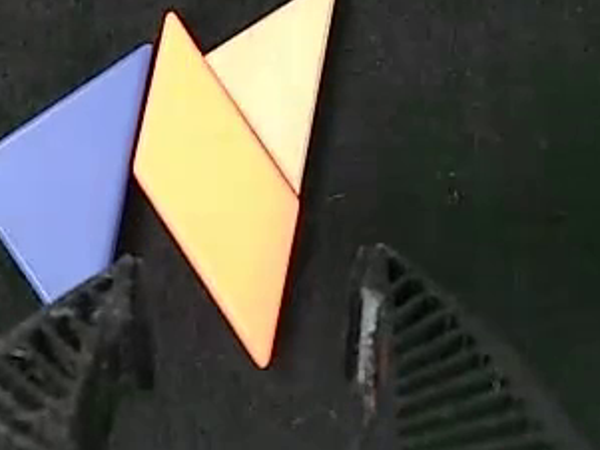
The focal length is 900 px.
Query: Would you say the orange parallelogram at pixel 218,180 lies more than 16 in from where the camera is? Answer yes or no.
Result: No.
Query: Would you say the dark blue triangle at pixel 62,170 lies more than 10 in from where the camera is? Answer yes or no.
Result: No.
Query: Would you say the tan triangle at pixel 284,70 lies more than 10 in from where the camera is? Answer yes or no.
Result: No.
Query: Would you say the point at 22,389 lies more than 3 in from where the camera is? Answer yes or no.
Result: Yes.
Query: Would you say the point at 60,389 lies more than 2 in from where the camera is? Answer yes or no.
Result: Yes.
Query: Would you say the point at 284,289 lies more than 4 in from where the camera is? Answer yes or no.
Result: Yes.
